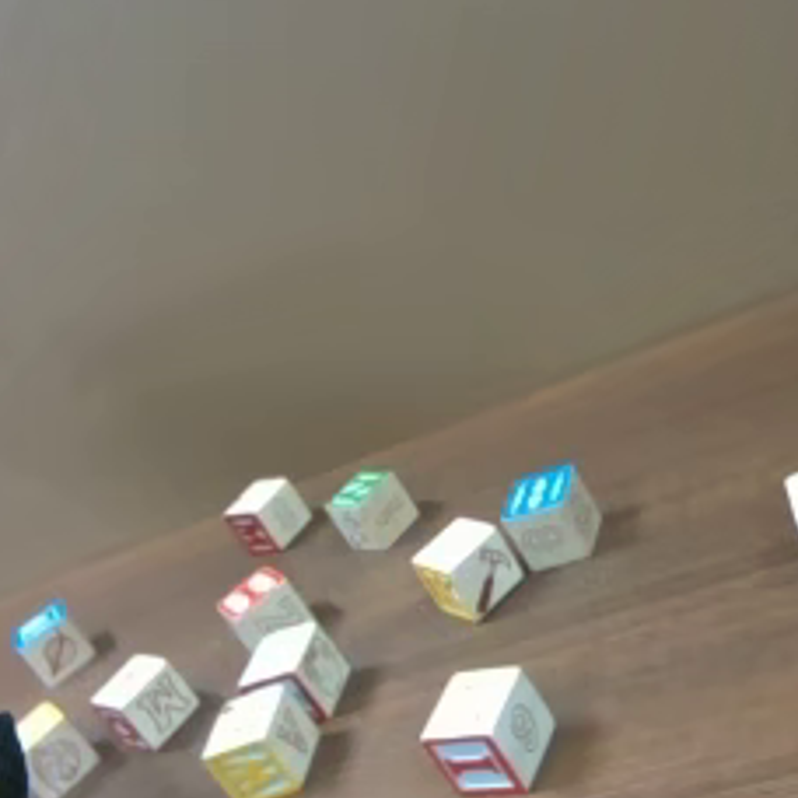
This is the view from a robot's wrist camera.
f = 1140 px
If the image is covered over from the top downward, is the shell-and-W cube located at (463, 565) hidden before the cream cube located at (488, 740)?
yes
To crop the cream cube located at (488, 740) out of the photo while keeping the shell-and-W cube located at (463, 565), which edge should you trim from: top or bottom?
bottom
